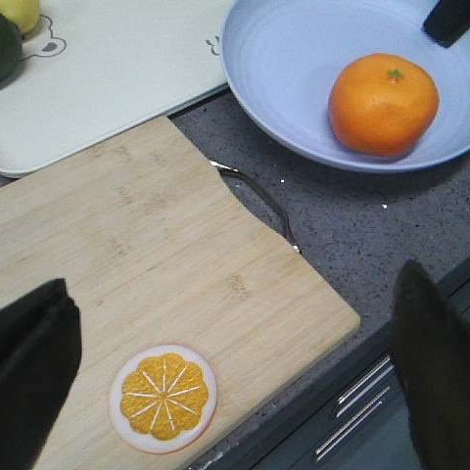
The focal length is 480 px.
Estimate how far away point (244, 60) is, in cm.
41.1
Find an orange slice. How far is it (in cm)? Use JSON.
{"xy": [163, 396], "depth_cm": 26.2}
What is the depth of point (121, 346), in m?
0.28
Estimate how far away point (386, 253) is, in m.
0.34
